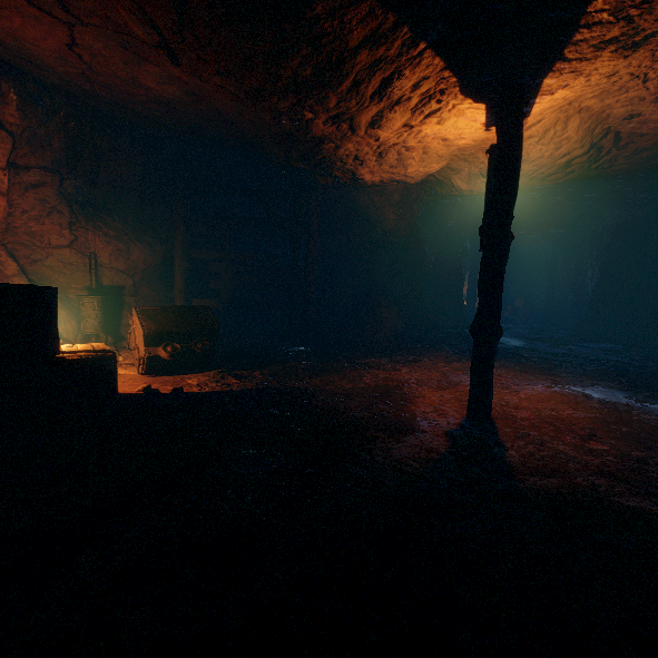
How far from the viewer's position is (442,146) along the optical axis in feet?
24.5

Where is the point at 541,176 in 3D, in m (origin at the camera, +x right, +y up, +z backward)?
(5.10, 3.67, -8.40)

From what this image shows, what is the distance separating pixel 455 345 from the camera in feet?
37.0

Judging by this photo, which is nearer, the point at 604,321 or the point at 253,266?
the point at 253,266

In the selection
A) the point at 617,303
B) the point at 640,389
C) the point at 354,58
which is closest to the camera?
the point at 354,58

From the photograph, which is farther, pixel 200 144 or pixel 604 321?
pixel 604 321

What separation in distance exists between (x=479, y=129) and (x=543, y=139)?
1.65 metres

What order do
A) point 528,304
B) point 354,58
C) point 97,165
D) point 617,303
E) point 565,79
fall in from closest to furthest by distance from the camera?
point 354,58 → point 565,79 → point 97,165 → point 617,303 → point 528,304

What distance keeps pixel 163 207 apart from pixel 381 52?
305 inches

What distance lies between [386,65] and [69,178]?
25.0ft

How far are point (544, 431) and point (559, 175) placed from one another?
6.52 m

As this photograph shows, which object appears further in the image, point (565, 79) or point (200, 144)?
point (200, 144)

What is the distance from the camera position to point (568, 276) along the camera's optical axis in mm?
17241

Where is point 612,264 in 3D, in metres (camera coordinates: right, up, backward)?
(10.52, 2.41, -13.02)

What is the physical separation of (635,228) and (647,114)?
320 inches

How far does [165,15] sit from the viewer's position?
3.59 metres

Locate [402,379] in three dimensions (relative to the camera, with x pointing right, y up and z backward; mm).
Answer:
(1483, -1004, -7227)

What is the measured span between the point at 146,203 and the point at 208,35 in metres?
6.89

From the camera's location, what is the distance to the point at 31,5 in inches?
162

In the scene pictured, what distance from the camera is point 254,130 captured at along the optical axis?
246 inches

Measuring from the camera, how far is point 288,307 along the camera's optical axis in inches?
405

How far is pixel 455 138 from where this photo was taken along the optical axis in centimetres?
712

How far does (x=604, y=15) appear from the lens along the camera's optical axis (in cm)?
352
